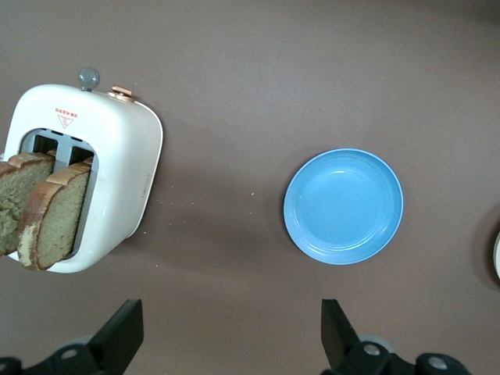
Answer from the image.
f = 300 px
Before grasping, in my camera's picture, do I need to go up or down to point straight at the blue plate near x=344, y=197?
Shift up.
Does the end effector need a leftward or rightward shift to align with the bread slice near x=49, y=220?
From what I can see, left.
With 7.3 inches more along my pointing direction, would I still be short of the blue plate?
yes
Can you tell me how I should move the hand, sideways, vertically and forward or back, to get to the toaster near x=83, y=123?
7.0 inches left, 4.8 inches up and 7.1 inches forward in the hand's frame.
How far should you strafe to line up with the blue plate?
Looks like 6.6 inches right.
